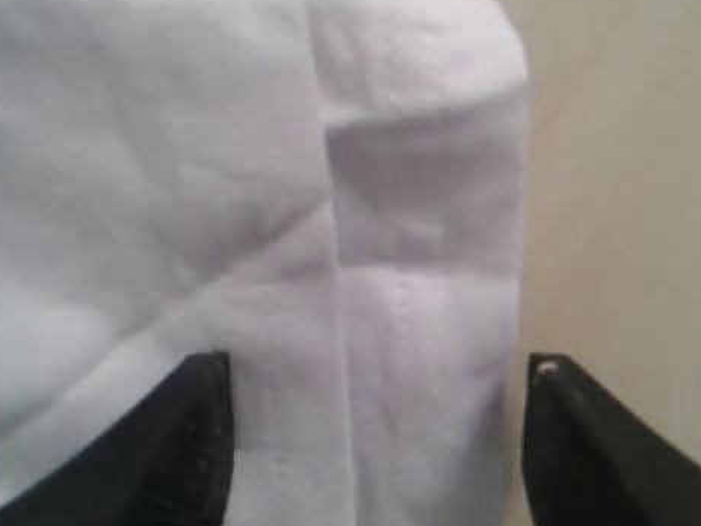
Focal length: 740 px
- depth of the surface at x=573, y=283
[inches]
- 5.0 in
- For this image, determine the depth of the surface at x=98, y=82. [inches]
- 4.5 in
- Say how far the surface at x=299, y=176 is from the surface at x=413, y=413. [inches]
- 1.8 in
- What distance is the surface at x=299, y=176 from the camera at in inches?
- 4.6 in
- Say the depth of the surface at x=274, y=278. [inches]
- 4.8 in
